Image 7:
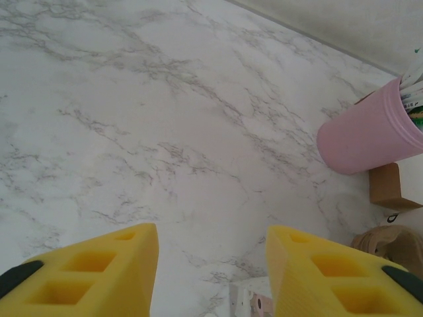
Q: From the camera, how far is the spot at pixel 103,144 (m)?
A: 0.349
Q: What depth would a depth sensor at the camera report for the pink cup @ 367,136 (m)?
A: 0.366
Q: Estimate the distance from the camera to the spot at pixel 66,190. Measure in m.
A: 0.319
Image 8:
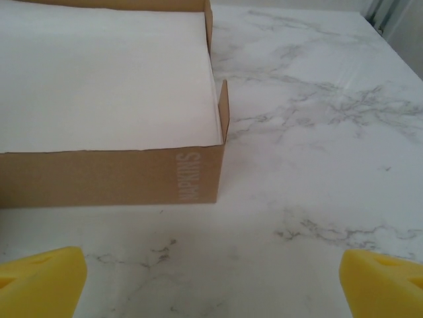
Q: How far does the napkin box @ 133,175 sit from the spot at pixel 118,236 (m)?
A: 0.044
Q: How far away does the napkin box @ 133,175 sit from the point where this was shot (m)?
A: 0.138
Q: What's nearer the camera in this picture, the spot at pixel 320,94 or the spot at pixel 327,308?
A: spot at pixel 327,308
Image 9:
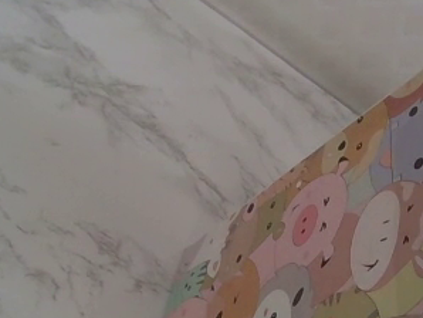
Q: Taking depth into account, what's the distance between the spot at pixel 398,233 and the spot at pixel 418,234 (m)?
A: 0.012
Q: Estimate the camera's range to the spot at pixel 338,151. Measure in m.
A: 0.313
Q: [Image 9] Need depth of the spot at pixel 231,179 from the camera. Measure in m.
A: 0.518
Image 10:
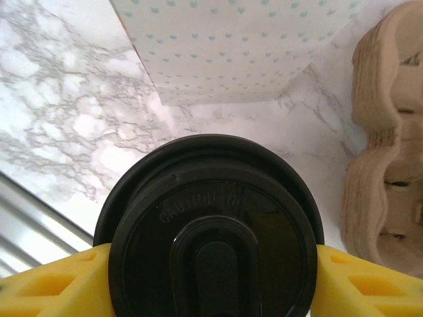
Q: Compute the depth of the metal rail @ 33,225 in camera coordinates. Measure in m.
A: 0.247
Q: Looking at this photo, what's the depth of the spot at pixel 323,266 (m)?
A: 0.079
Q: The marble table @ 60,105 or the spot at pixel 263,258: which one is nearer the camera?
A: spot at pixel 263,258
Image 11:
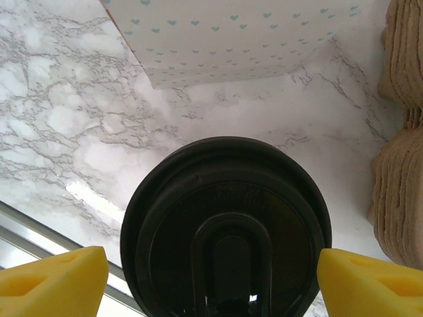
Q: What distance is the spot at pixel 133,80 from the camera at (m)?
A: 0.212
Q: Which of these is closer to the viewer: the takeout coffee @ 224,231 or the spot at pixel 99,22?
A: takeout coffee @ 224,231
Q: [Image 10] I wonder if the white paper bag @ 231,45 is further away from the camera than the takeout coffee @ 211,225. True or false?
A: True.
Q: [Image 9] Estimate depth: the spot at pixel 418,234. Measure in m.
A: 0.220
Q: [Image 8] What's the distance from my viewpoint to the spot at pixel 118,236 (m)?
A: 0.156
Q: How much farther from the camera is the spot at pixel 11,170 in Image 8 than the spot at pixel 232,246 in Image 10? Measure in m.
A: 0.045
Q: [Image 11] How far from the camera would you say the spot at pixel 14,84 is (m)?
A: 0.207
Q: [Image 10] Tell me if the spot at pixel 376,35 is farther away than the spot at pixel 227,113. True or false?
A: False.
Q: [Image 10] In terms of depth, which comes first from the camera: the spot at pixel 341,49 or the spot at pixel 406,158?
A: spot at pixel 406,158
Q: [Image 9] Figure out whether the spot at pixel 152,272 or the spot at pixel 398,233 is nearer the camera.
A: spot at pixel 398,233
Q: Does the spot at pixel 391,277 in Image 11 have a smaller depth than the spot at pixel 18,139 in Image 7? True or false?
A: True.
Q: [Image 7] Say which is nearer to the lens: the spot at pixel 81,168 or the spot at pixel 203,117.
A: spot at pixel 81,168
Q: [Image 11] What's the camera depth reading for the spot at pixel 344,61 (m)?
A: 0.221
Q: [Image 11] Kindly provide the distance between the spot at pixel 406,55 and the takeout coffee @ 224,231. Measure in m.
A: 0.155
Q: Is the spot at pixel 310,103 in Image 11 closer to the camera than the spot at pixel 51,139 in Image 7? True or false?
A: True.
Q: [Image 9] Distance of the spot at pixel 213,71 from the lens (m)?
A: 0.581
